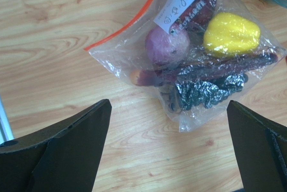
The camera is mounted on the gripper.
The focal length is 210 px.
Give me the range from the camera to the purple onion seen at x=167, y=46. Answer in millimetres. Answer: 328 mm
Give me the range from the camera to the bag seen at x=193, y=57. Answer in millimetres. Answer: 334 mm
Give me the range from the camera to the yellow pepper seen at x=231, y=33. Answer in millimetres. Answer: 329 mm
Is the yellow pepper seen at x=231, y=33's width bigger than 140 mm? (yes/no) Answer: no
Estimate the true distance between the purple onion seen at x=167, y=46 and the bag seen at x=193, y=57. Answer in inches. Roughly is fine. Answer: 2 in
